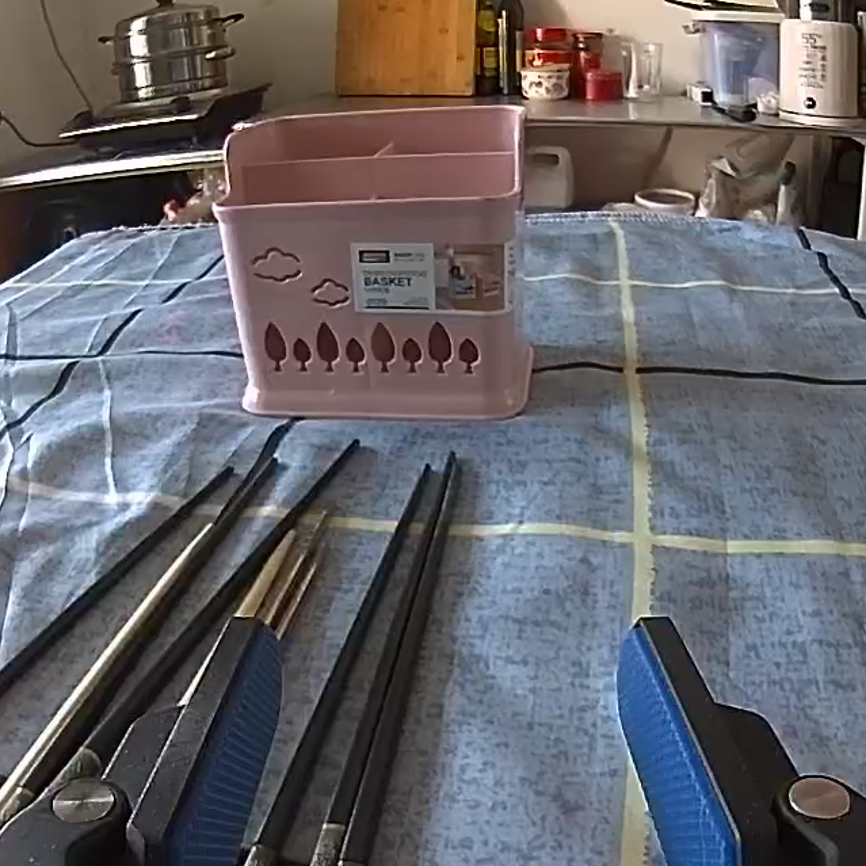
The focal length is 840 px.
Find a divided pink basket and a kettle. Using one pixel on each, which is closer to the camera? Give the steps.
Divided pink basket: at (369, 232), depth: about 37.7 cm
Kettle: at (828, 80), depth: about 117.1 cm
Depths: 37.7 < 117.1
Answer: divided pink basket
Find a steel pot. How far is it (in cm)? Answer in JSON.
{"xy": [174, 49], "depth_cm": 147.7}
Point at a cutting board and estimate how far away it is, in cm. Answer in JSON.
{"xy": [407, 0], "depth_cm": 160.3}
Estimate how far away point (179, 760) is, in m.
0.084
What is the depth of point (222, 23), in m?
1.526
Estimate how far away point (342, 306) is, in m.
0.398
